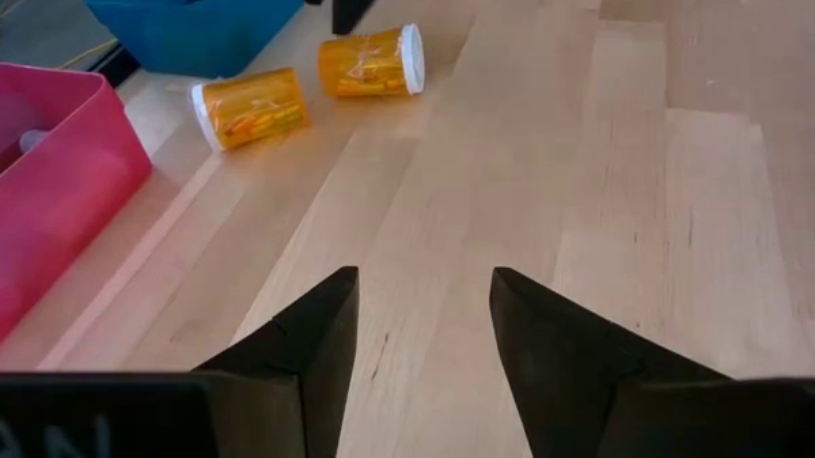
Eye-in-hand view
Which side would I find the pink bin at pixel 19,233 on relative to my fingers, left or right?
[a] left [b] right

a

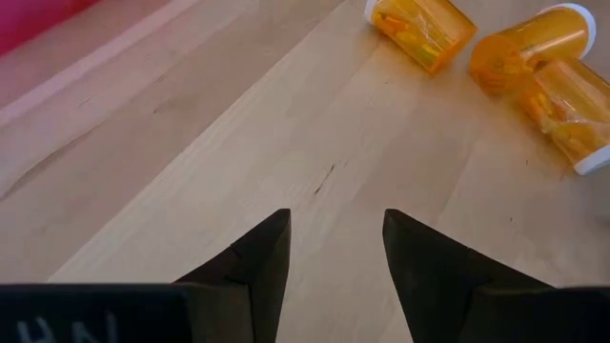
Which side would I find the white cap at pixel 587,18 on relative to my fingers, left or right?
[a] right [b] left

a

